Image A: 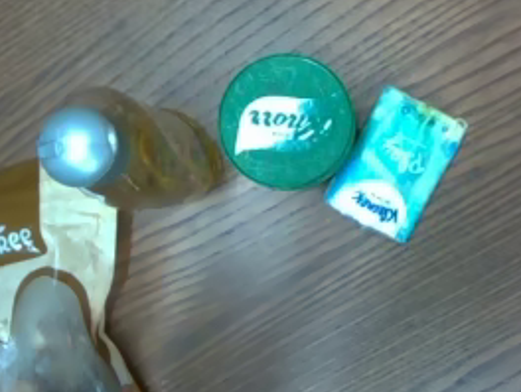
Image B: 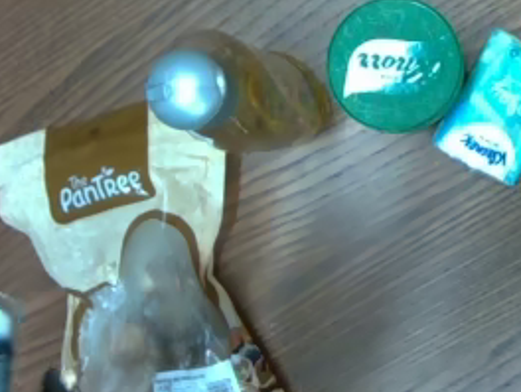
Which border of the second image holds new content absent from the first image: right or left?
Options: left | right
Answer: left
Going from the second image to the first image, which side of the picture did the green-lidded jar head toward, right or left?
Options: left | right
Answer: left
